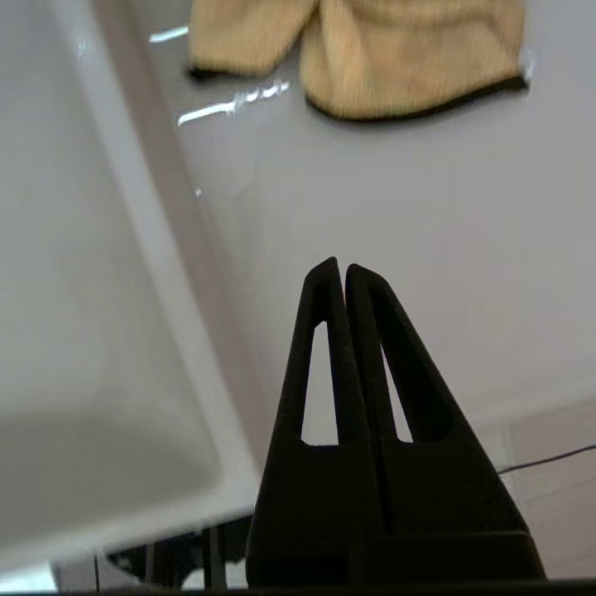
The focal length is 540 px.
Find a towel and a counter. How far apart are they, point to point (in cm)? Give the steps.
Towel: pixel (357, 50), depth ≈ 25.1 cm
Counter: pixel (522, 208), depth ≈ 28.3 cm
Difference in the image plane ≈ 11.4 cm
Depth difference = 28.3 - 25.1 = 3.2 cm
Total distance = √(difference in the image plane² + depth difference²) = √(11.4² + 3.2²) = 11.8 cm
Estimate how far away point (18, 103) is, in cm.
27.3
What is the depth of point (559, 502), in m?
1.276
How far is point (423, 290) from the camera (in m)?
0.293
